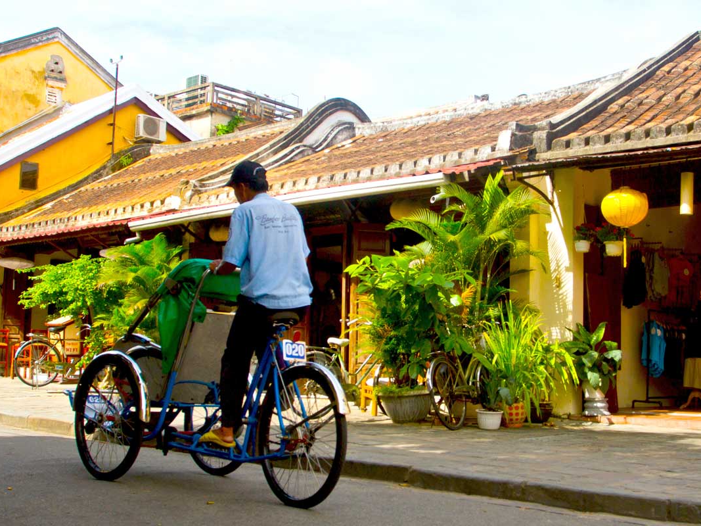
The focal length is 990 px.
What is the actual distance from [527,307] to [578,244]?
86 cm

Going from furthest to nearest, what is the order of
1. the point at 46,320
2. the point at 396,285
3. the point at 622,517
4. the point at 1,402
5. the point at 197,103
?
the point at 197,103 → the point at 46,320 → the point at 1,402 → the point at 396,285 → the point at 622,517

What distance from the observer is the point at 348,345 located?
1287 cm

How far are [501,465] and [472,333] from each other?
3.41 meters

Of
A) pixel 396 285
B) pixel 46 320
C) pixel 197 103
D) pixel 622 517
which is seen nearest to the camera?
pixel 622 517

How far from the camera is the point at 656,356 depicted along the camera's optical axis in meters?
11.3

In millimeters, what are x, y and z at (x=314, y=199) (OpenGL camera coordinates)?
(-428, 763, -11994)

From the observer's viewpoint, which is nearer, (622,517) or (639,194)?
(622,517)

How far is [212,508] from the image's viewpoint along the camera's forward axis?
17.1 ft

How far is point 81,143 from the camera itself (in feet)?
74.6

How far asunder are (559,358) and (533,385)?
17.4 inches

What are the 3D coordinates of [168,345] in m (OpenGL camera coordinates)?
(-1.08, -0.49, -6.04)

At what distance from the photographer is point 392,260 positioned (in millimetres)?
9961

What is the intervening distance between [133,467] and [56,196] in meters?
15.9

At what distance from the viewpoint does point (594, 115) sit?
36.4 ft

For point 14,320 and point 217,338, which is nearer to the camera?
point 217,338

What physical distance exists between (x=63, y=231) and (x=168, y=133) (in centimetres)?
873

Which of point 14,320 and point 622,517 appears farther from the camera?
point 14,320

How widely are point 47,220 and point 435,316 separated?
423 inches

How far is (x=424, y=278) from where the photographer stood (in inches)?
376

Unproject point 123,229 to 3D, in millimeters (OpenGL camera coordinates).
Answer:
(-3597, 528, -16116)

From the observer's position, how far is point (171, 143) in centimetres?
2527

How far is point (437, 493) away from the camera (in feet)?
20.5
